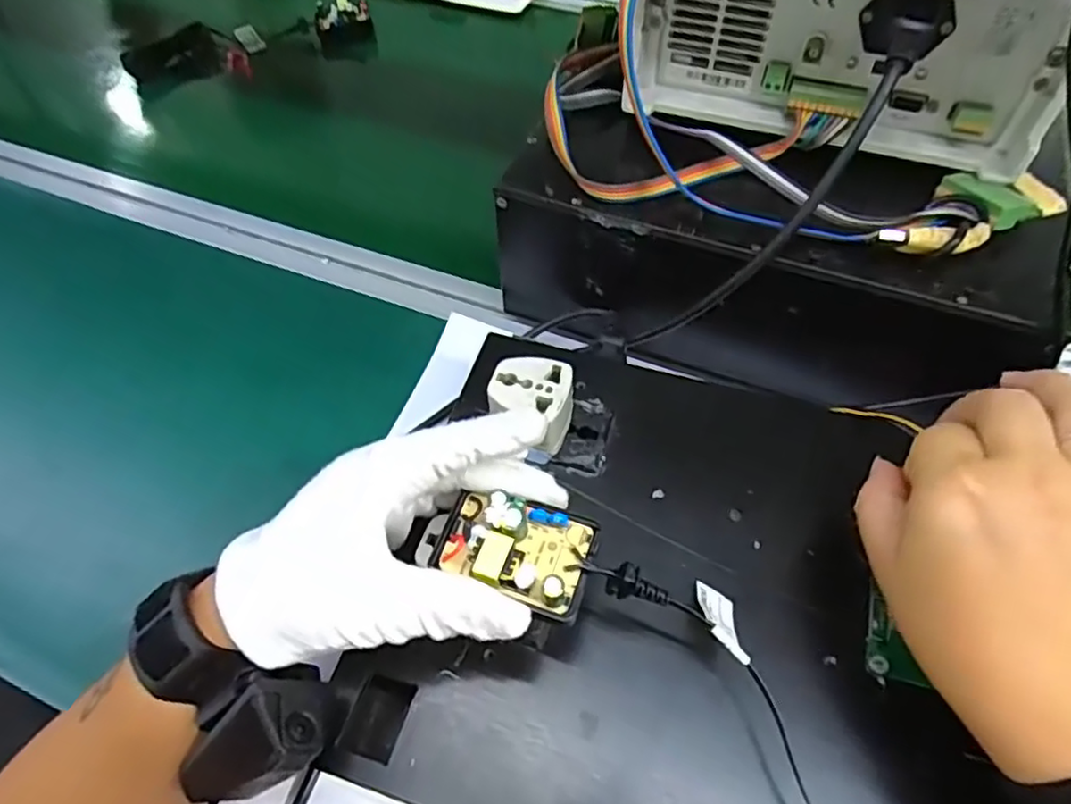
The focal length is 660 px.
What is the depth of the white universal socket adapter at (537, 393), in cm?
32.8
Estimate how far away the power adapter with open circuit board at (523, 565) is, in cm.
24.2
